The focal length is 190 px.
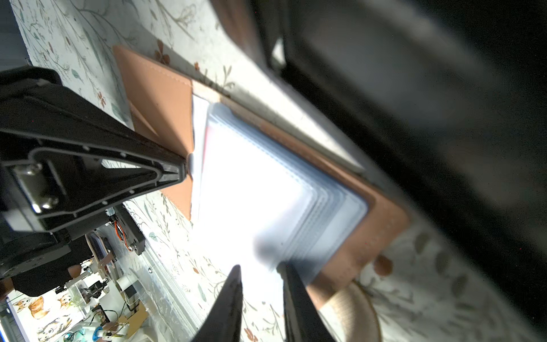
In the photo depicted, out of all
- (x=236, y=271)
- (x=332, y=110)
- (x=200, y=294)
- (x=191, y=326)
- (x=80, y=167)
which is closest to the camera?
(x=332, y=110)

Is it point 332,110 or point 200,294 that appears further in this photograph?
point 200,294

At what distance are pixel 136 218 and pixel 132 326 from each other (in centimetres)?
84.9

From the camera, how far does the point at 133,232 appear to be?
0.291 m

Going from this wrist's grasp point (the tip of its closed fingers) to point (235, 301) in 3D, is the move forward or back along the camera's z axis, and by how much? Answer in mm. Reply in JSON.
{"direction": "back", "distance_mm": 20}

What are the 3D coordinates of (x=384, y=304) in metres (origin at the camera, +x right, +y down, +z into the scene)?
(0.048, 0.051, 0.077)

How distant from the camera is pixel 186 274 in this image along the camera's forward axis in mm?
226

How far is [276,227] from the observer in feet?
0.286

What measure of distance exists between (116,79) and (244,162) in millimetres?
143

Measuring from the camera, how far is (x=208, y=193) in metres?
0.116

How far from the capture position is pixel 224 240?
0.405ft

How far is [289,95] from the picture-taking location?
2.74 inches

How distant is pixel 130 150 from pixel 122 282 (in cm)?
81.2

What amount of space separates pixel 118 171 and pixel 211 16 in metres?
0.105

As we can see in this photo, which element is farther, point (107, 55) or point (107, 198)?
point (107, 55)

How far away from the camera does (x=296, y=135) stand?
0.242ft

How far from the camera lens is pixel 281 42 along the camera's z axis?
6.6 centimetres

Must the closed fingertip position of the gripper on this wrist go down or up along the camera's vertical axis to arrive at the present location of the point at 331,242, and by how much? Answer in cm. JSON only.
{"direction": "up", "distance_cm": 2.4}

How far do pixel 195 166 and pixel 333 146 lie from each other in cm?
8.4

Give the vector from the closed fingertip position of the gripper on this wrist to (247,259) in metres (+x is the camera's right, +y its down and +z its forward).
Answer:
(-0.011, 0.000, 0.018)

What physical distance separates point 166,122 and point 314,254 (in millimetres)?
112

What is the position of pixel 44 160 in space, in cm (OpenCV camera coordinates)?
(-10.7, -0.3, 9.2)

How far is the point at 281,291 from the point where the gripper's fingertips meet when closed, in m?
0.017

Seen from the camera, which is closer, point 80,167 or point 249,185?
point 249,185

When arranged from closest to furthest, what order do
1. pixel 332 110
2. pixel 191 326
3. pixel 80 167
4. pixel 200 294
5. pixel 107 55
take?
pixel 332 110, pixel 80 167, pixel 107 55, pixel 200 294, pixel 191 326

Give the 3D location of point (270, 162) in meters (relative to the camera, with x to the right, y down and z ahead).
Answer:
(0.002, -0.002, 0.077)

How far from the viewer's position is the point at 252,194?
0.090 metres
